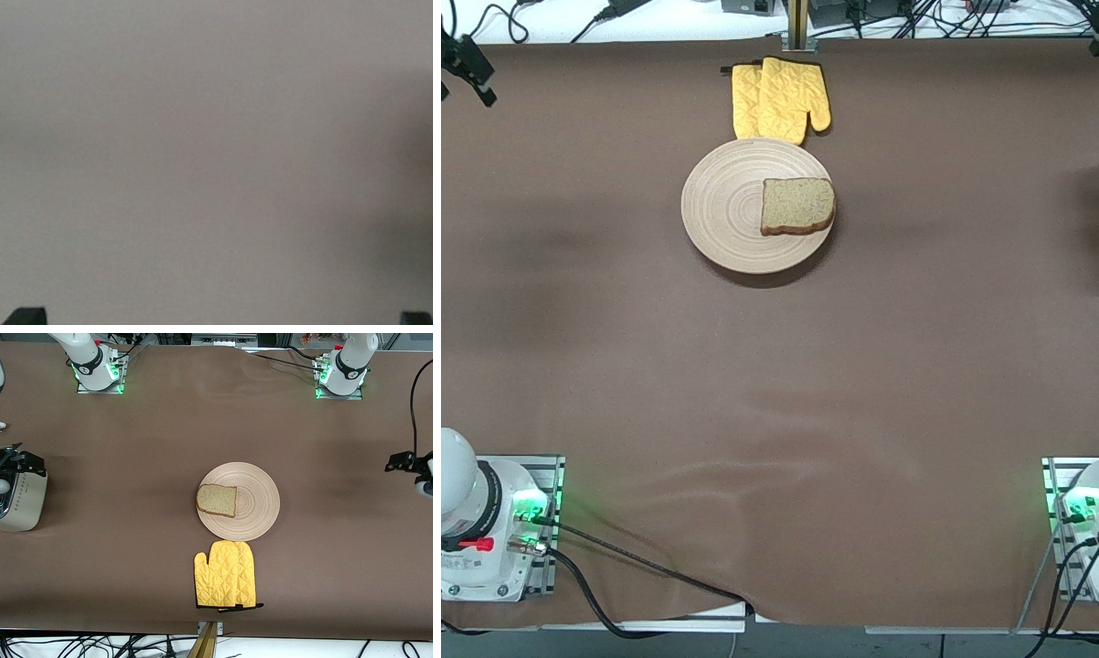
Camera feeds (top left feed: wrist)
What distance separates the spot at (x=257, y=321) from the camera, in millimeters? Approximately 555 millimetres
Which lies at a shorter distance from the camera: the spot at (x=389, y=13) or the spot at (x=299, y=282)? The spot at (x=389, y=13)
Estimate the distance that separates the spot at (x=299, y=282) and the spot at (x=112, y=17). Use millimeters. Approximately 281 millimetres
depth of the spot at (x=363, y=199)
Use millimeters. Approximately 510 millimetres
